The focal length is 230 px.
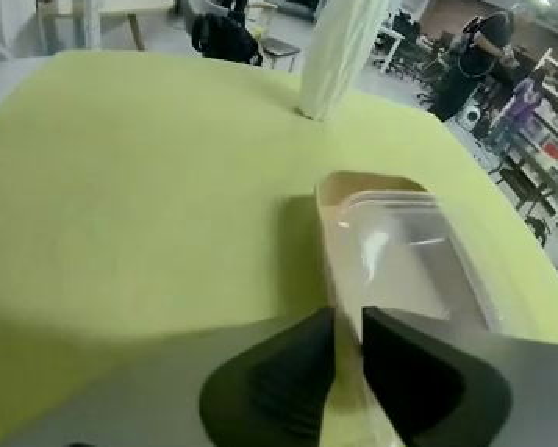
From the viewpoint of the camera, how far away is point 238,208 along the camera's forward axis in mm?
209

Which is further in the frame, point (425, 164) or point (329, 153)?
point (425, 164)

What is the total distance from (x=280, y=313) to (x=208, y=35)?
1287 millimetres

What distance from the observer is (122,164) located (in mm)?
208

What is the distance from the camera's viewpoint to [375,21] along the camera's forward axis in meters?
0.20

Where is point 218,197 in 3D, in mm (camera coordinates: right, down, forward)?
(-54, -22, 210)

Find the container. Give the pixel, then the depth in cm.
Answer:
(408, 250), 19.2 cm

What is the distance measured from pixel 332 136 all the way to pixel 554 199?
4324 mm

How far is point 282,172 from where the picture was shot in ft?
0.80

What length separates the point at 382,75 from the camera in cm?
335.4

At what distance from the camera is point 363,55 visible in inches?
9.57

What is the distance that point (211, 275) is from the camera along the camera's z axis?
0.17 m

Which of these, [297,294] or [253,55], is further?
[253,55]

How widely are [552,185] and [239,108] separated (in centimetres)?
219.1

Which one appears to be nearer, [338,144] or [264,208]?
[264,208]

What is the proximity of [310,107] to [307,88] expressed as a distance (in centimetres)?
2.7

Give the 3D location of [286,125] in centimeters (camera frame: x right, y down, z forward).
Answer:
(0.7, -12.6, 29.2)

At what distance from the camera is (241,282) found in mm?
176
